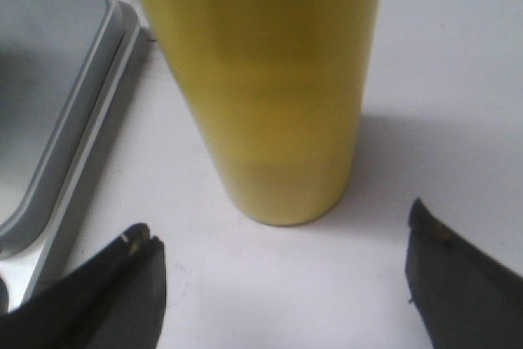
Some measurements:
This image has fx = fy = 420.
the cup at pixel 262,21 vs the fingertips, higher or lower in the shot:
Higher.
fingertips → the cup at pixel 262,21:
6.2 cm.
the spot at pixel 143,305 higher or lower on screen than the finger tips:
Lower.
